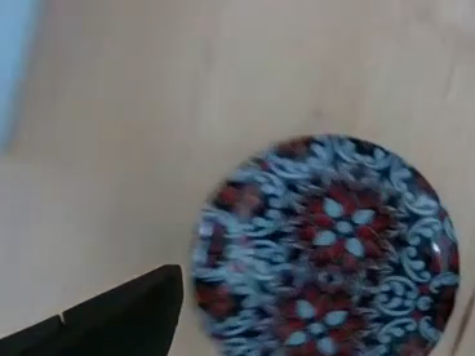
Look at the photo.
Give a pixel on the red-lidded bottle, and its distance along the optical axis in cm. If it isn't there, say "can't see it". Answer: can't see it
